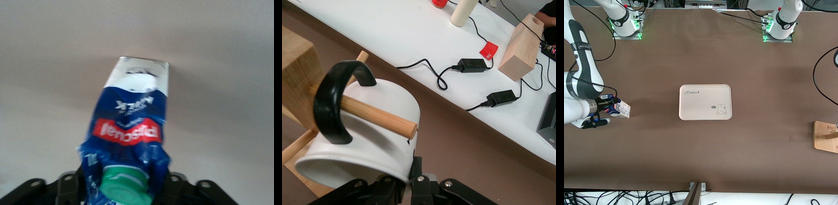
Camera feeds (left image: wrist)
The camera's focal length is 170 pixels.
1. How far are you from the carton at (133, 124)? Measure from the fingertips. [inches]
2.0 inches
2. How long is a straight line from the fingertips to the green cap at (124, 186) in inches?
2.5 inches
